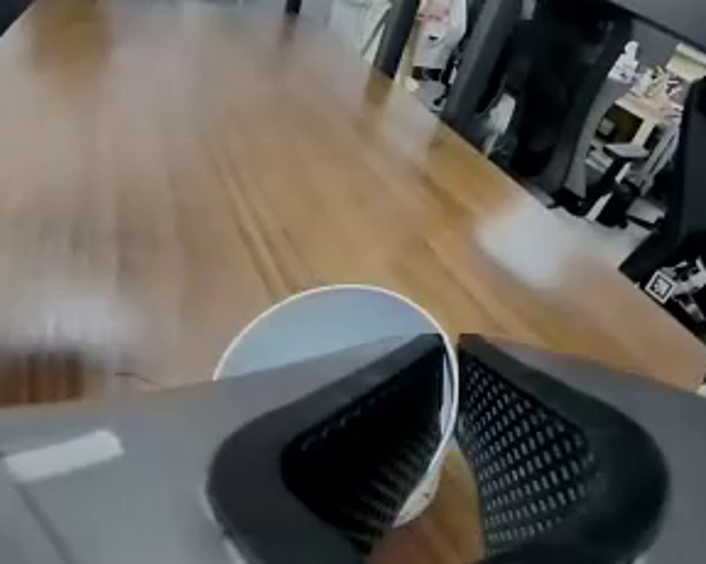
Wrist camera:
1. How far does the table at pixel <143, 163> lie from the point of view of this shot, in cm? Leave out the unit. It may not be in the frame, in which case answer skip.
28.6
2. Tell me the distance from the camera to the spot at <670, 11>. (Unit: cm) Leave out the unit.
25.2
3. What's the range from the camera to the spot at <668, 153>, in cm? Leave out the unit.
188.4
